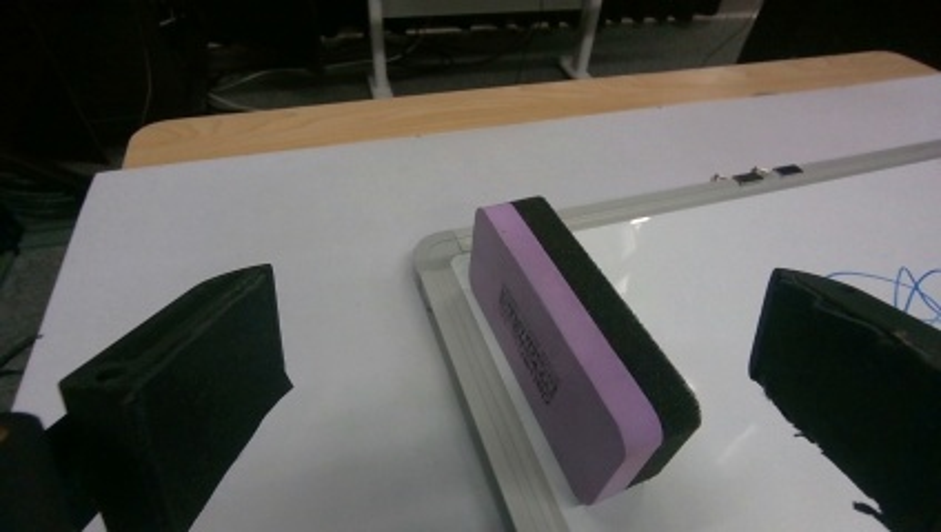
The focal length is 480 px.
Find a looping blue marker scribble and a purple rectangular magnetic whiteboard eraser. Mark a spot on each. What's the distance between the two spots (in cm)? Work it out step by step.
Looping blue marker scribble: pixel (911, 293), depth: about 24.2 cm
Purple rectangular magnetic whiteboard eraser: pixel (609, 393), depth: about 13.7 cm
Difference in the image plane: about 18.5 cm
Depth difference = 24.2 - 13.7 = 10.5 cm
Straight-line distance = sqrt(difference in the image plane^2 + depth difference^2) = sqrt(18.5^2 + 10.5^2) = 21.3 cm
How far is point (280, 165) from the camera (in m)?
0.30
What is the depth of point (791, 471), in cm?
17.6
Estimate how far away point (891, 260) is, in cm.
25.9
